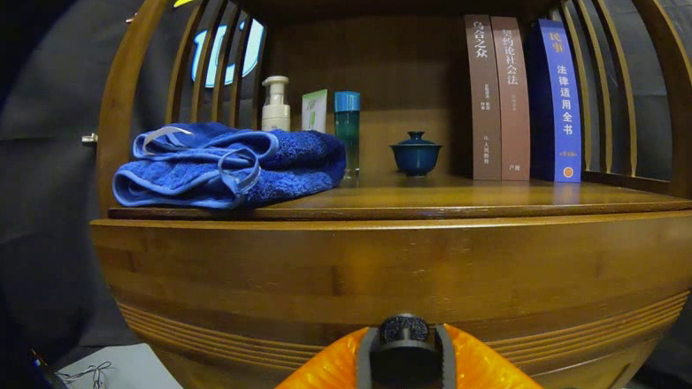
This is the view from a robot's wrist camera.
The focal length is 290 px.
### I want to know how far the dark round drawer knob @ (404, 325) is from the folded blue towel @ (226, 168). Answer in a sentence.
Taking depth into account, the dark round drawer knob @ (404, 325) and the folded blue towel @ (226, 168) are 14.4 cm apart.

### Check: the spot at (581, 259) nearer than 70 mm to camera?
no

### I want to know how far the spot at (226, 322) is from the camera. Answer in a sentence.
The spot at (226, 322) appears at a camera distance of 15.8 cm.

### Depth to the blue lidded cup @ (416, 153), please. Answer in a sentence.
Relative to the camera, the blue lidded cup @ (416, 153) sits at a depth of 37.7 cm.

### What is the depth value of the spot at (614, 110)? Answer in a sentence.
The spot at (614, 110) is at a depth of 22.5 cm.

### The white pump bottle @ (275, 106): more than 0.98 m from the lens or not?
no

